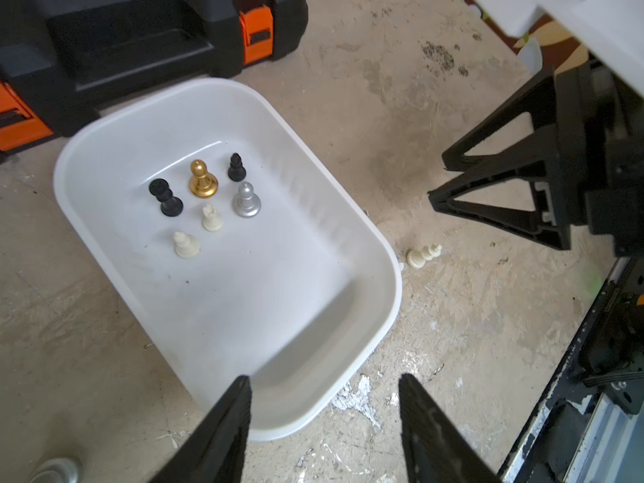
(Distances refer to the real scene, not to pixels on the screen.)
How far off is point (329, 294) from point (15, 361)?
0.777 feet

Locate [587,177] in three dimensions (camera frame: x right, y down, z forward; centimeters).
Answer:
(12.0, -2.7, 11.9)

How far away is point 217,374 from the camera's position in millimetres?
220

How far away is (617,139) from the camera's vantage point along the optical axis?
0.354 ft

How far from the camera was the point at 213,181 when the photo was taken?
259 mm

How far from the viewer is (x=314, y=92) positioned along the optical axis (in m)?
0.34

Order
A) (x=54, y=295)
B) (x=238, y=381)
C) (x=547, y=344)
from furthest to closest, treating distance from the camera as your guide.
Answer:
(x=547, y=344) > (x=54, y=295) > (x=238, y=381)

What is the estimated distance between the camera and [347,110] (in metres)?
0.34

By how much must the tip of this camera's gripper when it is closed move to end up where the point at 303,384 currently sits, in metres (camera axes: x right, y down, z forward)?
(-0.017, 0.056, 0.119)

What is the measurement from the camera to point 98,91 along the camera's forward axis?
9.08 inches

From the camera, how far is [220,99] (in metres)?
0.24

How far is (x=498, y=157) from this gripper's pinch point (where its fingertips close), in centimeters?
13.9

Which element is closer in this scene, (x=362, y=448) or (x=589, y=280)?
(x=362, y=448)

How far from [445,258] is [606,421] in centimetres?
22.7

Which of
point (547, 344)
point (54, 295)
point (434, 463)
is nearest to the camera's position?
point (434, 463)

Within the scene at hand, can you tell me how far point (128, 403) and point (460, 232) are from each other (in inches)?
13.77

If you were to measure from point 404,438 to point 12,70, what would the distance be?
12.39 inches

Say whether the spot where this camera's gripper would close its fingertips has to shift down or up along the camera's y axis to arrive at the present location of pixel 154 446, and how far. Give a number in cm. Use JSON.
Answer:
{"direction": "down", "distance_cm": 9.0}

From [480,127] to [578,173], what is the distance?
0.08m

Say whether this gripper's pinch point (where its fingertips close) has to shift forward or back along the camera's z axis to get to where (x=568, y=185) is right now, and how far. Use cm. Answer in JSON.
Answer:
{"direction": "forward", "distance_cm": 2.7}

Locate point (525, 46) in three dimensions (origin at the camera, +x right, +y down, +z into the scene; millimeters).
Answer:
(387, -346, 498)

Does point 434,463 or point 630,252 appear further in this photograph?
point 630,252

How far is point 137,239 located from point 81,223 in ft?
0.21

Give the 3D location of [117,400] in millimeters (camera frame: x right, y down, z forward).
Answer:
(-151, 109, 205)

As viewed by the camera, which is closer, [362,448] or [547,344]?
[362,448]

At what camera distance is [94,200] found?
207mm

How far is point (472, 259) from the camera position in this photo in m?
0.31
